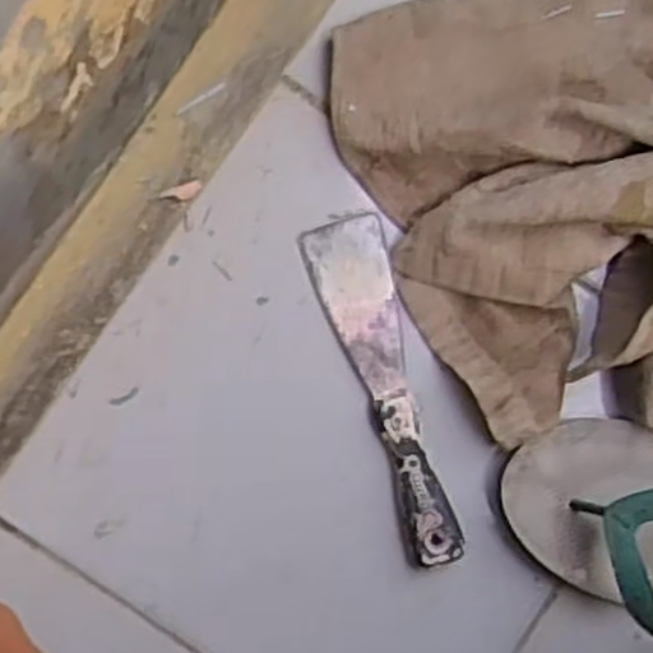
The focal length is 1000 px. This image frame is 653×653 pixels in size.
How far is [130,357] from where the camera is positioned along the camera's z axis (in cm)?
57.4

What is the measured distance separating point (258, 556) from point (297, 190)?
21.2cm

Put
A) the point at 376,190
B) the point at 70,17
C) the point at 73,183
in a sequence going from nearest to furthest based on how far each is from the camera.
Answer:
the point at 70,17
the point at 73,183
the point at 376,190

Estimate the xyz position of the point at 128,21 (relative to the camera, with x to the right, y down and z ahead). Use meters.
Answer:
(-0.091, -0.140, 0.463)

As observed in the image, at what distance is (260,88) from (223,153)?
0.04 metres

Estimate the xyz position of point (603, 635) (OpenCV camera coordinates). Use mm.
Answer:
(159, 178, 575)

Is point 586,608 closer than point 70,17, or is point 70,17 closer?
point 70,17

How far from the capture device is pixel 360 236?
58.5 cm

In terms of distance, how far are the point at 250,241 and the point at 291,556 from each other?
18.2 centimetres

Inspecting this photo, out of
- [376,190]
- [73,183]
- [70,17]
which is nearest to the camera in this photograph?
[70,17]

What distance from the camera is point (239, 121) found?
1.928ft

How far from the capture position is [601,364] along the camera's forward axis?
21.66 inches

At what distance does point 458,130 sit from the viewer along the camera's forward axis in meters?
0.56

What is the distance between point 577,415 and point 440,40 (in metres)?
0.23

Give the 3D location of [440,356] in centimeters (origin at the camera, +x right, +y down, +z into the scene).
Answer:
(6.6, 1.7, 57.6)

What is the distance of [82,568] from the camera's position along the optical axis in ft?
1.85

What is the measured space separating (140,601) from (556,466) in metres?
0.25

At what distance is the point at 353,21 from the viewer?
58.5cm

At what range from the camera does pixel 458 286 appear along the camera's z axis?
0.58 meters

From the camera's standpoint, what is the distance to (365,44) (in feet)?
1.90

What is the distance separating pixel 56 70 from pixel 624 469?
0.37 metres

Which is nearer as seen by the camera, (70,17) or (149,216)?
(70,17)

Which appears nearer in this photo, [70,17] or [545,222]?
[70,17]
